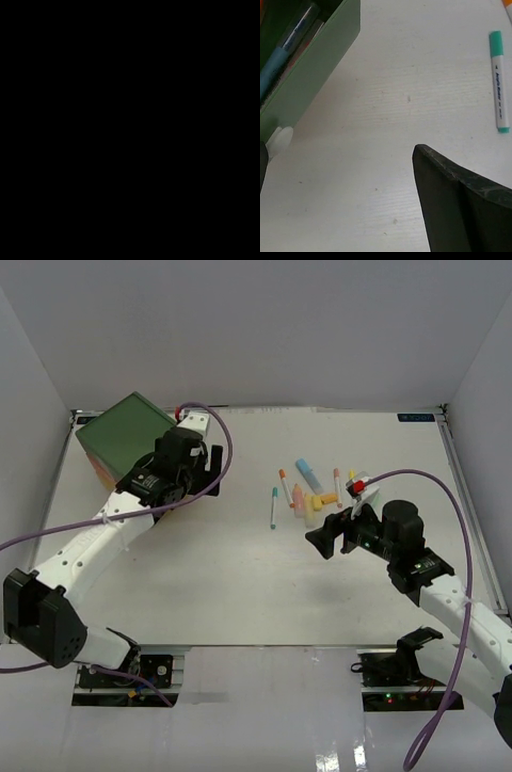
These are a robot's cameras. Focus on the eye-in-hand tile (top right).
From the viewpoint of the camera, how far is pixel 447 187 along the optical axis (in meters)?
0.102

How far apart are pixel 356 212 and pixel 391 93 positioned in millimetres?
154

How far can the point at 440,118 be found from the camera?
0.352m

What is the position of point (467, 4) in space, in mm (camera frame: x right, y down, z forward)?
(101, -151, 354)

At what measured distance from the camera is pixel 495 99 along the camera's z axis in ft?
1.166

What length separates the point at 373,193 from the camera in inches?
13.64

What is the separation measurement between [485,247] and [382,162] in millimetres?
274

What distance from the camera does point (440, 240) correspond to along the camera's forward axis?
111 millimetres

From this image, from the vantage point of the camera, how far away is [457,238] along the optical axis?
0.306ft

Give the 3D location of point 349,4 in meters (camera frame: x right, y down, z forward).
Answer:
(-0.021, -0.068, 0.153)

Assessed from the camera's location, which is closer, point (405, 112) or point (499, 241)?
point (499, 241)

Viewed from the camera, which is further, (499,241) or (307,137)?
(307,137)

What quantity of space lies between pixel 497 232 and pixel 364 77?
0.968ft

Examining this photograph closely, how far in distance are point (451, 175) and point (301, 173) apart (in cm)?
27.6

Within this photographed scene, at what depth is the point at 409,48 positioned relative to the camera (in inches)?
13.77

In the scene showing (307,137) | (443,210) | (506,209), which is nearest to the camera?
(506,209)

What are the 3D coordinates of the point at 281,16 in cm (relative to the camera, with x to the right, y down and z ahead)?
(-7.5, -8.0, 18.9)

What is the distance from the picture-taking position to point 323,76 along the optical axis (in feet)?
0.605

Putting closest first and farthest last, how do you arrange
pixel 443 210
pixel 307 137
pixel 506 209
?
pixel 506 209 < pixel 443 210 < pixel 307 137

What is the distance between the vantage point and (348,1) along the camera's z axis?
149 millimetres

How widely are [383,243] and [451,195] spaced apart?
279 millimetres

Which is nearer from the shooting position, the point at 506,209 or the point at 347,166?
the point at 506,209

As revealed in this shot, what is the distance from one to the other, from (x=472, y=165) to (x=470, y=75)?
0.110 metres
